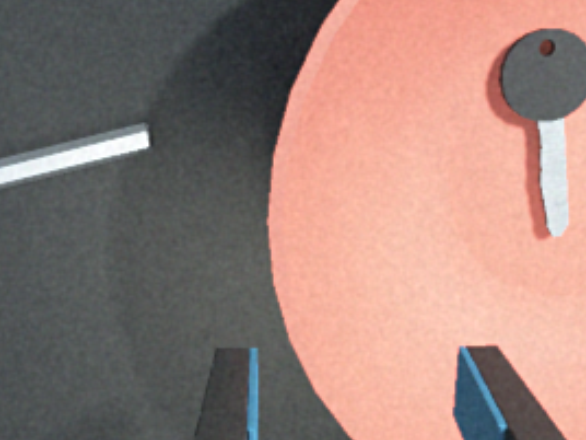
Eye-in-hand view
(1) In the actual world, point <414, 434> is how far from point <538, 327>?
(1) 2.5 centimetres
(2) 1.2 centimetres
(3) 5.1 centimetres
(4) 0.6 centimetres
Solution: 3
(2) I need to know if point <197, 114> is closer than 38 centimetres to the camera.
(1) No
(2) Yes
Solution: 2
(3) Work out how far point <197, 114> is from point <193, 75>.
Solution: 1.0 centimetres
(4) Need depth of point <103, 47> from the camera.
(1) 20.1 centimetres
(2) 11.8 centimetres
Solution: 1
